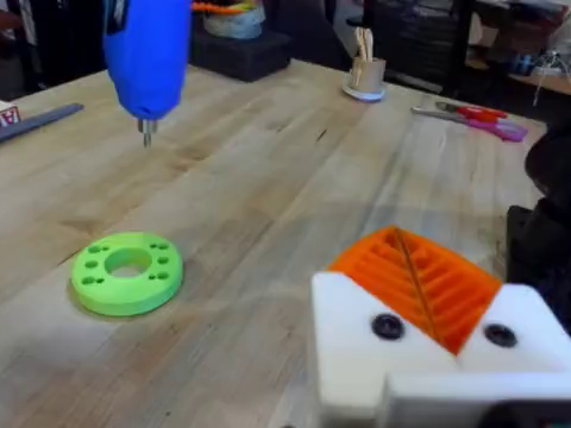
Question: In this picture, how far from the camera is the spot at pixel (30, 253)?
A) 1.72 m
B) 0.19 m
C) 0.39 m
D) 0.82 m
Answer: C)

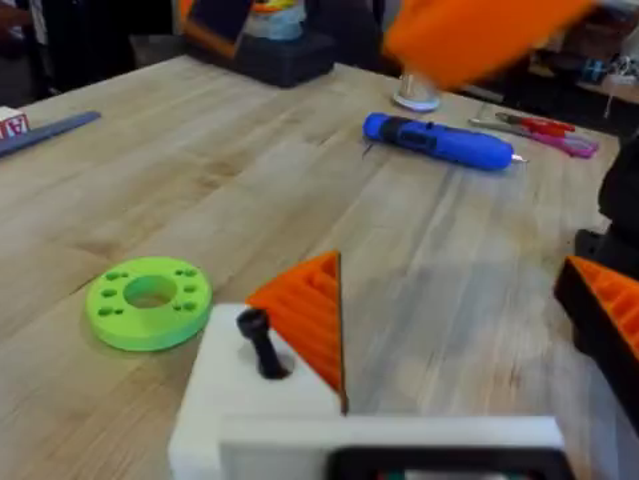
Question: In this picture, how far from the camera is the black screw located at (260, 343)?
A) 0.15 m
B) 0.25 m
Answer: A)

